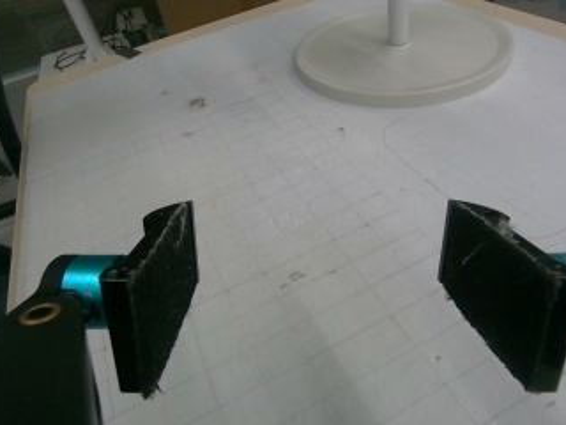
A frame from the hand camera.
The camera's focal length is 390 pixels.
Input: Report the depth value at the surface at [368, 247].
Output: 22.9cm
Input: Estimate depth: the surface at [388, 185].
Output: 26.3cm
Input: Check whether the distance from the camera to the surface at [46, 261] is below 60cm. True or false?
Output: true
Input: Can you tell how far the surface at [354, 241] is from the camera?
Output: 23.3cm
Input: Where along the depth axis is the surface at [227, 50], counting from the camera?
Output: 47.0cm
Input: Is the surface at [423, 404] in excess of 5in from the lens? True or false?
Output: true
